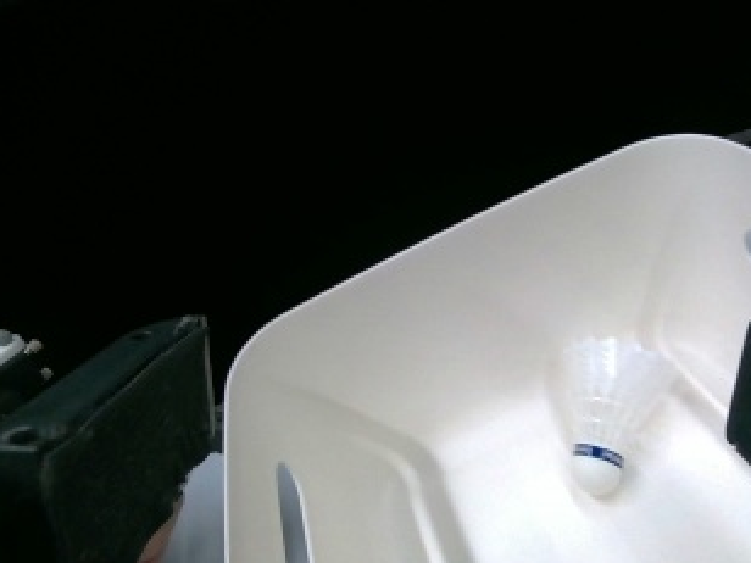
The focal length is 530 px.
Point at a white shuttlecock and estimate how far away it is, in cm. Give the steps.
Position in the image: (605, 408)
Edges: (573, 454), (632, 341)
Apparent size = sqrt((632 - 573)^2 + (454 - 341)^2) = 127 px
Real size: about 8.3 cm
Depth = focal length * real size / apparent size = 530 * 8.3 / 127 = 34.6 cm
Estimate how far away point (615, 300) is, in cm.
32.6
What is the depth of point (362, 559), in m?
0.272
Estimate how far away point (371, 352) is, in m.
0.293
